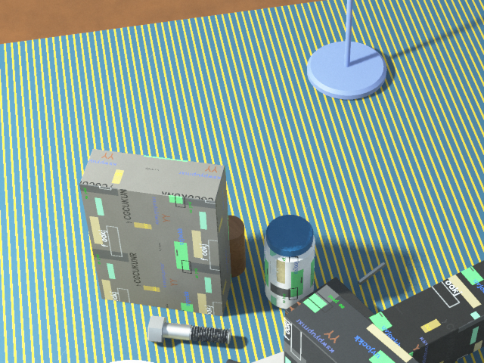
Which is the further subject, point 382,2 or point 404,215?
point 382,2

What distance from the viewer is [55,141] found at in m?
1.703

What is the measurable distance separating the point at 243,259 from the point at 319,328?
0.384 m

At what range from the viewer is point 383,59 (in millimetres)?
1780

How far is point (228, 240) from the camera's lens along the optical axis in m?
1.449

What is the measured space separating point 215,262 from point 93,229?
0.153m

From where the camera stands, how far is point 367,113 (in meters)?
1.725

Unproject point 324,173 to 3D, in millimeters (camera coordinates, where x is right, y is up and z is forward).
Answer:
(117, 11, 1647)

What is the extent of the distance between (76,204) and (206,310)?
26.6 centimetres

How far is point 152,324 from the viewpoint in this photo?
1.445 m

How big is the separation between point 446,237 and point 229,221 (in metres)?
0.301

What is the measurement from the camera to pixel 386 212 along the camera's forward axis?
62.84 inches

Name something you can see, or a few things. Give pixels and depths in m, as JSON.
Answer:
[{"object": "box", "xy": [159, 231], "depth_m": 1.380}]

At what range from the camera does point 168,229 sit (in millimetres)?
1374

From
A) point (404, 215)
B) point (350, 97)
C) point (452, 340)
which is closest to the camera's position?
point (452, 340)

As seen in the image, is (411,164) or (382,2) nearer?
(411,164)

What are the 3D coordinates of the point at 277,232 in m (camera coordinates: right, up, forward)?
(0.043, -0.062, 1.418)

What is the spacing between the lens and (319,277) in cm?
152.6
